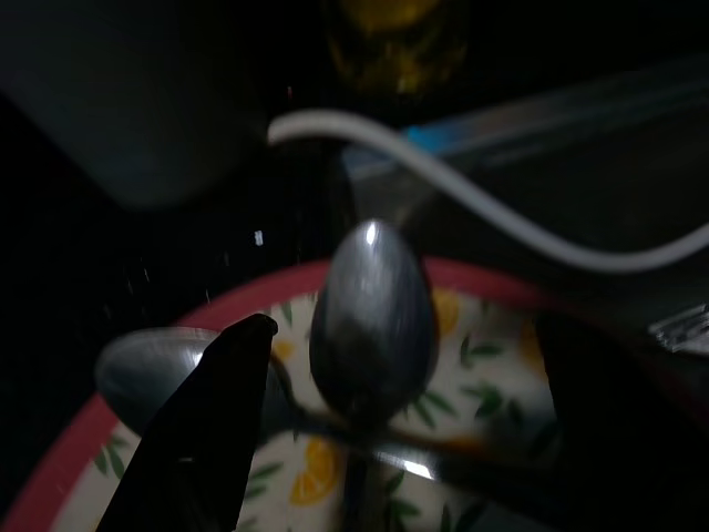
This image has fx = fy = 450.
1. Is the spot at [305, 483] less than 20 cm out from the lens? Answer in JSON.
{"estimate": true}
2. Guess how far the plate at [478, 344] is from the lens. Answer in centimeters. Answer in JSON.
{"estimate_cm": 13.7}
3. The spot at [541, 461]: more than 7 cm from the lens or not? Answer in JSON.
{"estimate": true}
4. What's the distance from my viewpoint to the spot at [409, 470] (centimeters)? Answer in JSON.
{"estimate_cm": 12.5}
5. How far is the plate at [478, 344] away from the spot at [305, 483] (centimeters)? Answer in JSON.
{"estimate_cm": 6.5}
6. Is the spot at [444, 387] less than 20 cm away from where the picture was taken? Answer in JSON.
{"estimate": true}
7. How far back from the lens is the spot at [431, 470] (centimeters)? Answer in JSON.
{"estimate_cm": 12.4}
